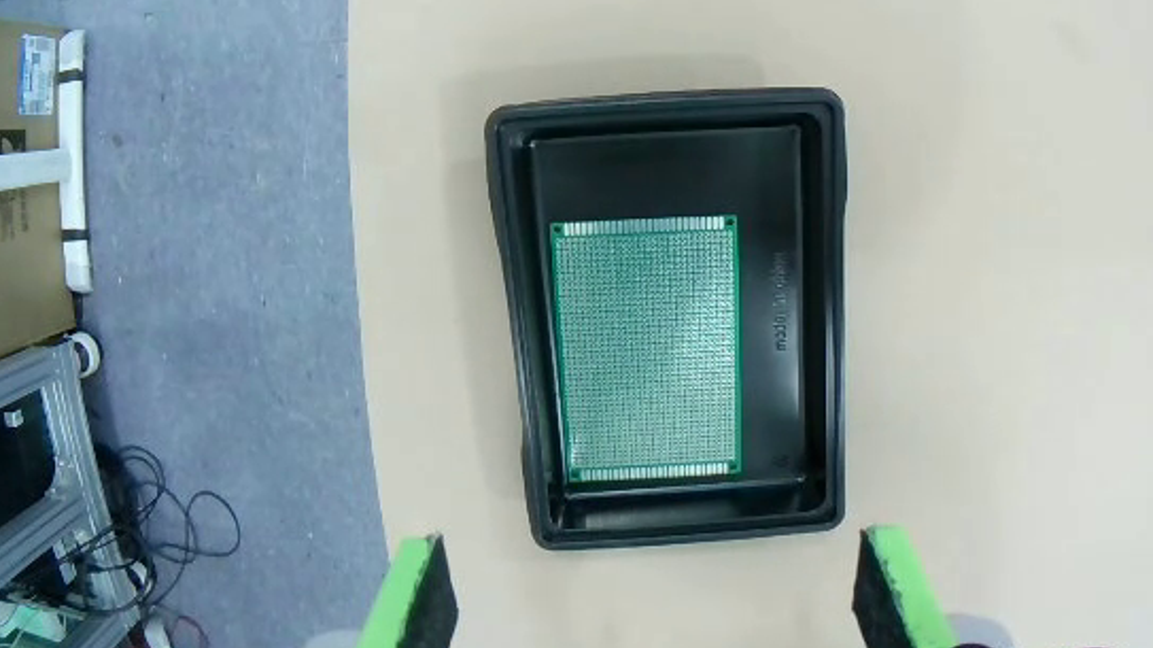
The pale green perforated board is approximately 77 mm in width.
The actual length of the pale green perforated board is close to 117 mm.
The camera sees the pale green perforated board at a depth of 325 mm.
